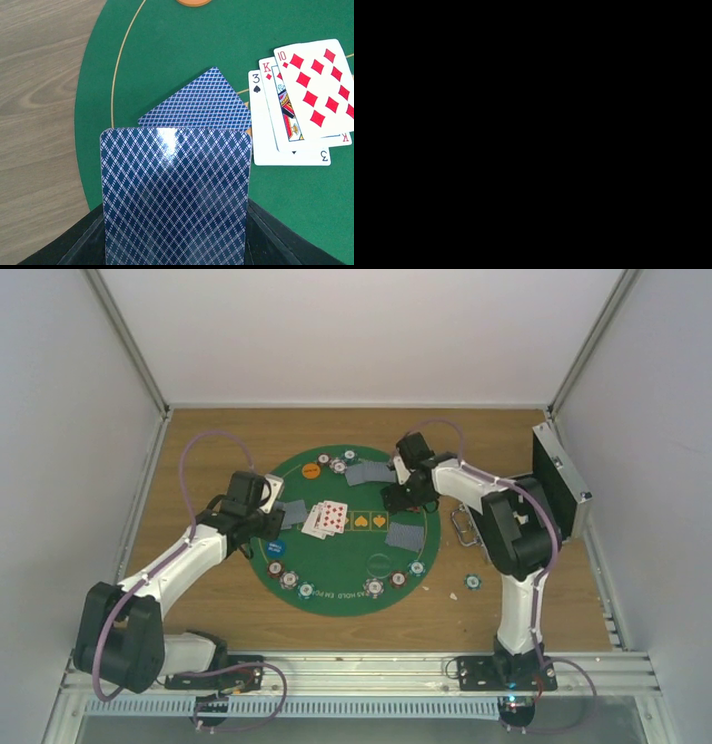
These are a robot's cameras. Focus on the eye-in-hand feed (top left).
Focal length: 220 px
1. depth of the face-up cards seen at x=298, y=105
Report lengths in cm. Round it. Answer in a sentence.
Measured from the camera, the face-up cards seen at x=298, y=105 is 18 centimetres away.
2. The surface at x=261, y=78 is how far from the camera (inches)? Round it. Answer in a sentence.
The range from the camera to the surface at x=261, y=78 is 8 inches.
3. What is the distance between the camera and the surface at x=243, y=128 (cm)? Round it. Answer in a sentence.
In camera coordinates, the surface at x=243, y=128 has a depth of 18 centimetres.
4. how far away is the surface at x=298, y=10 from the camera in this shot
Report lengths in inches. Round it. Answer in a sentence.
In camera coordinates, the surface at x=298, y=10 has a depth of 8 inches.
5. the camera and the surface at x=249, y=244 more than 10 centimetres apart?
Nope
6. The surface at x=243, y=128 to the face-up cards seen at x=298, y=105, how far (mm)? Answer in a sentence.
The face-up cards seen at x=298, y=105 lies at a distance from the surface at x=243, y=128 of about 49 millimetres.
